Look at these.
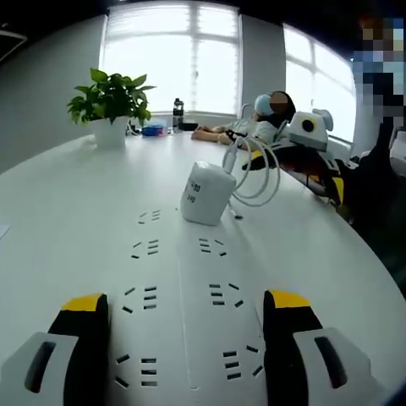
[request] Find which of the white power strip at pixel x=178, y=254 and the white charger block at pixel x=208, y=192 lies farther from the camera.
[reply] white charger block
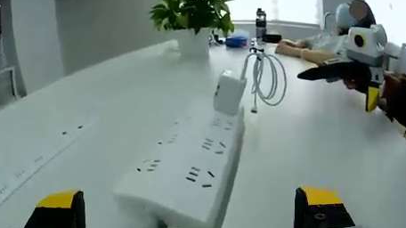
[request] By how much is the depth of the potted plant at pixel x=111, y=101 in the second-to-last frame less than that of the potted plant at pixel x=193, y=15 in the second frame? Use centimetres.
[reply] 12.8
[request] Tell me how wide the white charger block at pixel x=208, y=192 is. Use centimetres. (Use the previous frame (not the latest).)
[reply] 3.9
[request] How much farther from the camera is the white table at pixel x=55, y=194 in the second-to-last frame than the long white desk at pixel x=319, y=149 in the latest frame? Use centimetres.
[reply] 8.8
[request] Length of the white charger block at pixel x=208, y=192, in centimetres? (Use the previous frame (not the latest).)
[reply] 5.5
